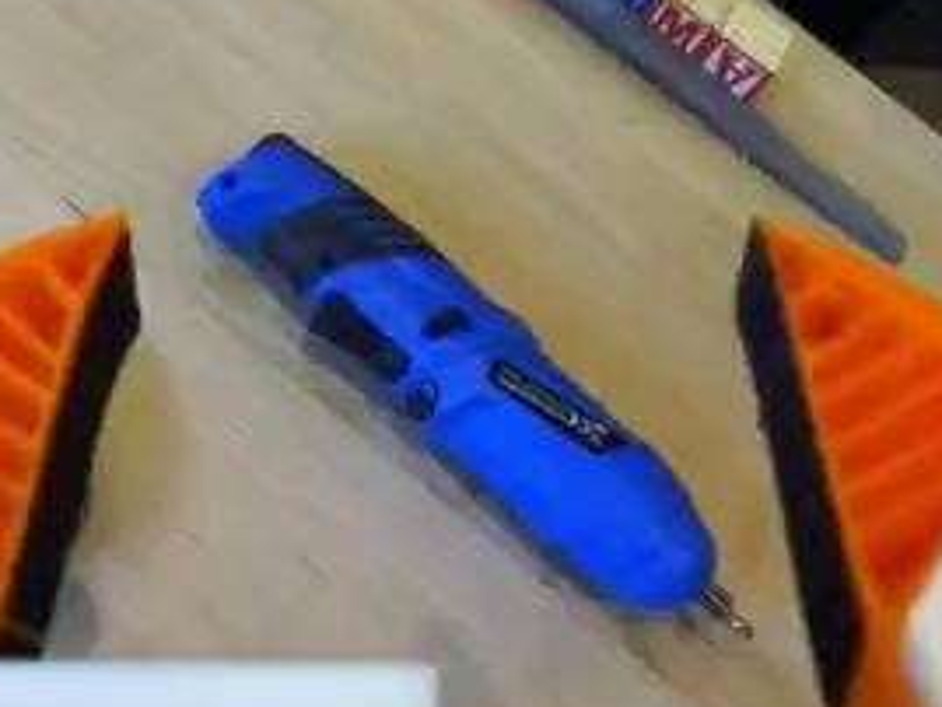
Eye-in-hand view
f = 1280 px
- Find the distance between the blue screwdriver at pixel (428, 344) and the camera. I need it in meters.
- Approximately 0.406 m
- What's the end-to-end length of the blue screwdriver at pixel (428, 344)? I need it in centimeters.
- Approximately 23.6 cm
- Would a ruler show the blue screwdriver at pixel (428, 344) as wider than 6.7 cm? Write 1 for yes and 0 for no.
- 0
